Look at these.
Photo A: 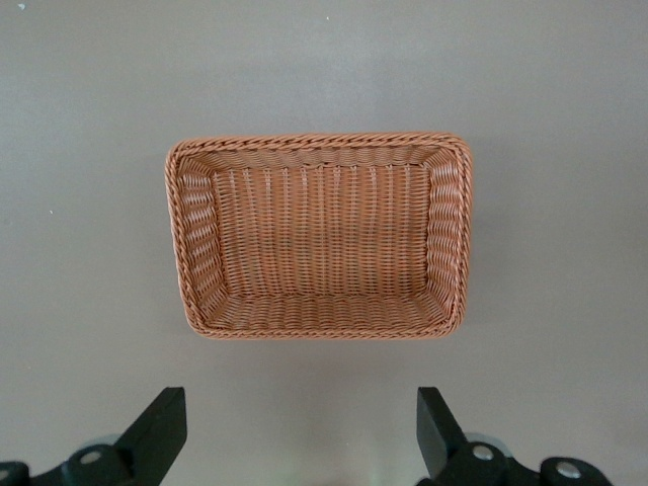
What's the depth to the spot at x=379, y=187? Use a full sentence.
From the lens, the spot at x=379, y=187 is about 49.3 centimeters away.
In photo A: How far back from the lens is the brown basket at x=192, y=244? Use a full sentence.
The z-distance from the camera to the brown basket at x=192, y=244 is 47.4 centimeters.
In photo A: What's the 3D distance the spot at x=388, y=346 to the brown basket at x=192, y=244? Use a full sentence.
A straight line from the spot at x=388, y=346 to the brown basket at x=192, y=244 would be 29.8 centimeters long.
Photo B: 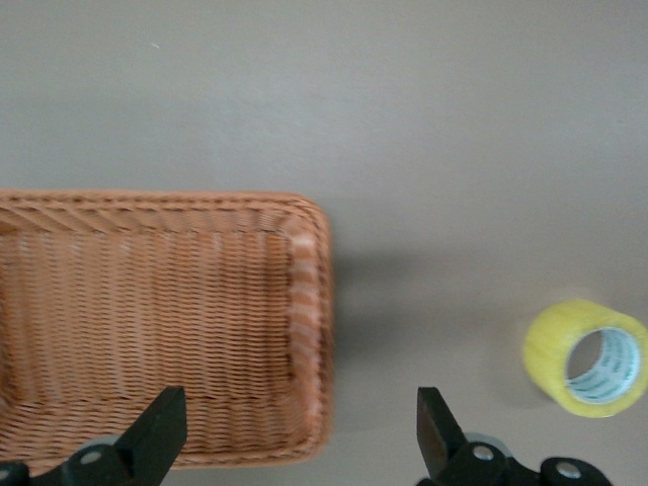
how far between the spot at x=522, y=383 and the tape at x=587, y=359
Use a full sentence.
The spot at x=522, y=383 and the tape at x=587, y=359 sit about 7.7 centimeters from each other.
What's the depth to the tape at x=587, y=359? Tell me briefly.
The tape at x=587, y=359 sits 43.2 centimeters from the camera.
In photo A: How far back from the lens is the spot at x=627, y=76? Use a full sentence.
The estimated depth of the spot at x=627, y=76 from the camera is 45.9 centimeters.
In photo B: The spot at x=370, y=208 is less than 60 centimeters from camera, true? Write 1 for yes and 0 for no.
1
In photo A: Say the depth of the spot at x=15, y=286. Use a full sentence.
Measured from the camera, the spot at x=15, y=286 is 54.9 centimeters away.
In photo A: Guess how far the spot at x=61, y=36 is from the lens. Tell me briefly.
The spot at x=61, y=36 sits 46.8 centimeters from the camera.
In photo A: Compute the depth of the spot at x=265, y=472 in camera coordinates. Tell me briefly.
The spot at x=265, y=472 is at a depth of 61.1 centimeters.
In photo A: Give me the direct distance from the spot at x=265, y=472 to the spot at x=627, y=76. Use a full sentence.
The segment joining the spot at x=265, y=472 and the spot at x=627, y=76 has a length of 73.0 centimeters.
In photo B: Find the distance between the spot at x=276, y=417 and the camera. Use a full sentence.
Along the camera's viewing axis, the spot at x=276, y=417 is 38.4 centimeters out.
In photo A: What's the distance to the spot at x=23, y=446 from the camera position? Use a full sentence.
The estimated depth of the spot at x=23, y=446 from the camera is 61.5 centimeters.
